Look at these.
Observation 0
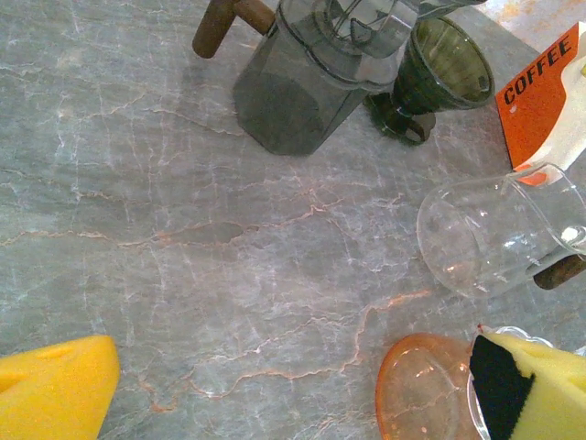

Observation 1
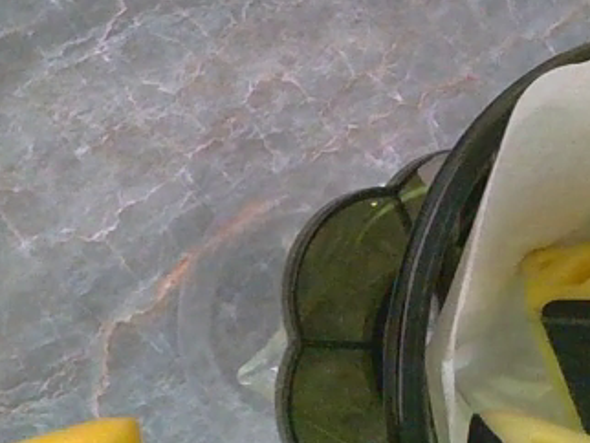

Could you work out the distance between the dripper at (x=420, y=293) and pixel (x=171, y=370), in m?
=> 0.189 meters
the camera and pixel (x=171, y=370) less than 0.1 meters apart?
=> No
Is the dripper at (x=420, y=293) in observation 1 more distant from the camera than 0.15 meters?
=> No
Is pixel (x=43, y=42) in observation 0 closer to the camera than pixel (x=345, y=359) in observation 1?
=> No
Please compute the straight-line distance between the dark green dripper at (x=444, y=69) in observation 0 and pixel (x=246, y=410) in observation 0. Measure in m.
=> 0.368 meters
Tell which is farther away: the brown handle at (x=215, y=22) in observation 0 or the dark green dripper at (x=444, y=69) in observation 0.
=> The dark green dripper
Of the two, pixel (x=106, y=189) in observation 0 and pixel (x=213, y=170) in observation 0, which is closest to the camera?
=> Pixel (x=106, y=189) in observation 0
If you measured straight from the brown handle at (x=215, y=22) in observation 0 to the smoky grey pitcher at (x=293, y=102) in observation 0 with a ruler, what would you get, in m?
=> 0.080 meters
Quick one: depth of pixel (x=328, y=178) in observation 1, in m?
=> 0.290 meters
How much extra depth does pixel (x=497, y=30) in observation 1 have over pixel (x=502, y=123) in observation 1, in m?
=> 0.222 meters
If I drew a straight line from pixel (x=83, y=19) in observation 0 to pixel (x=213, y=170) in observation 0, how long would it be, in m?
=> 0.148 meters
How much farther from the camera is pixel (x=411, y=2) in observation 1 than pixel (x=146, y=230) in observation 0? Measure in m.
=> 0.074 meters
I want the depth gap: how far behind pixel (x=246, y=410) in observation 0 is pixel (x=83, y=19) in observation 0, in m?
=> 0.041 meters
